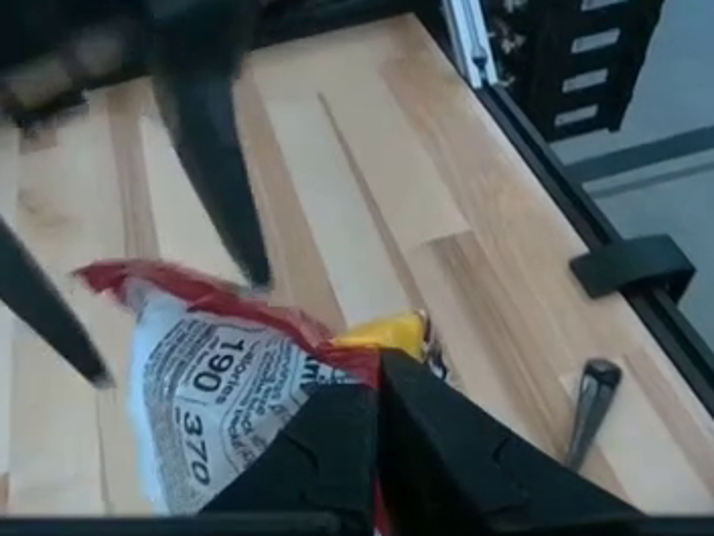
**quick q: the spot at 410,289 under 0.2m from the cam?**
No.

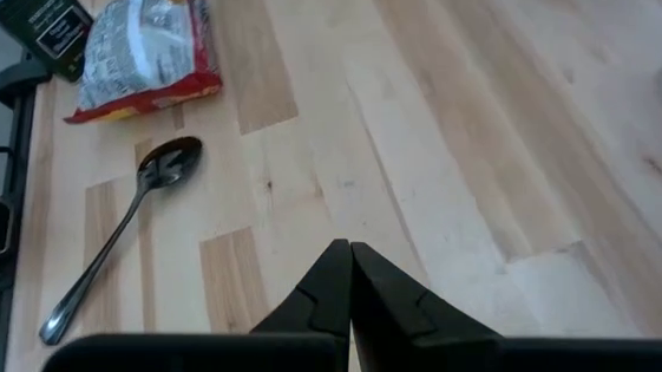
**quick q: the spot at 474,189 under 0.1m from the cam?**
No.

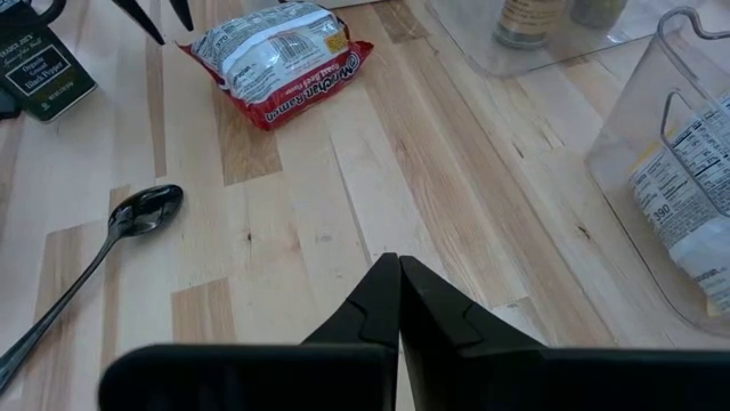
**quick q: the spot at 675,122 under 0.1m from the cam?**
No.

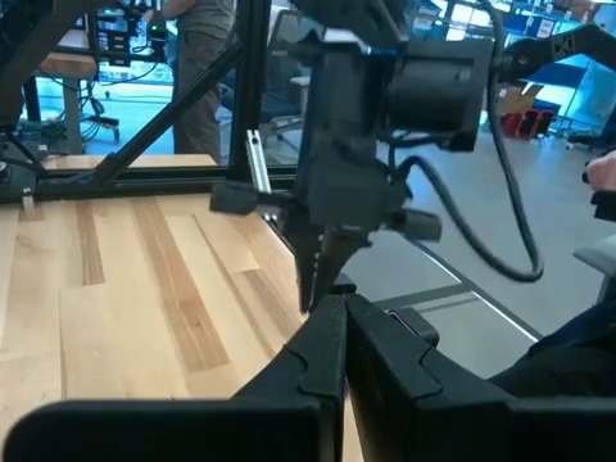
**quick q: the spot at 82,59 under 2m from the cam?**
Yes.

